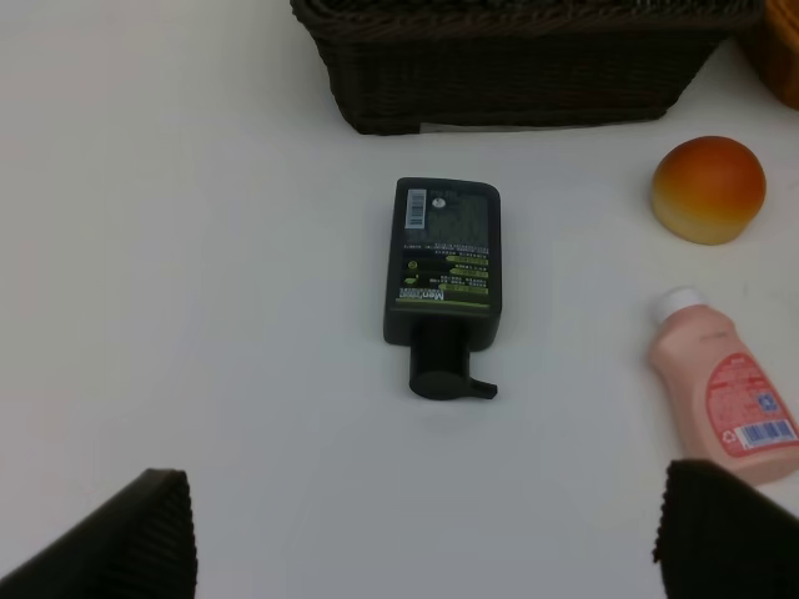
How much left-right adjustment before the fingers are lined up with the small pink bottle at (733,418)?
It comes to 15.9 centimeters right.

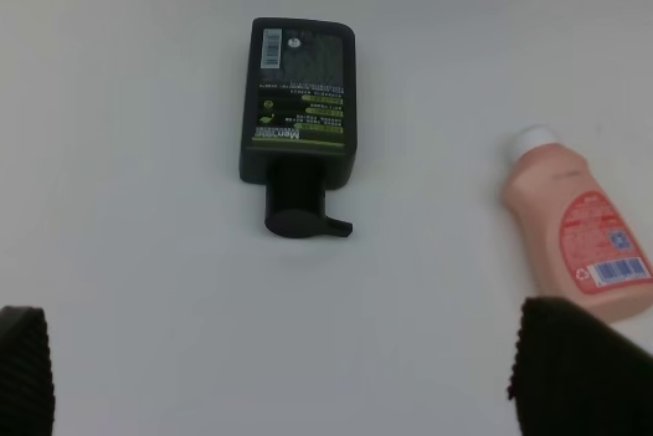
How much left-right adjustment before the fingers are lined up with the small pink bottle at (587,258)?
It comes to 15.9 centimeters right.

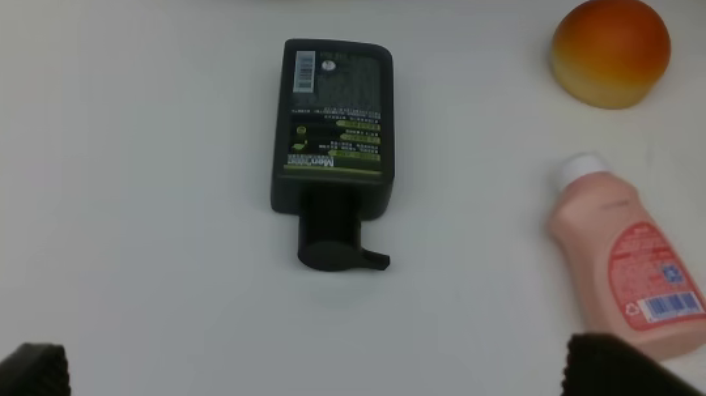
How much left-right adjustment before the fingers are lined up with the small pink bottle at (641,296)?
It comes to 16.0 centimeters right.

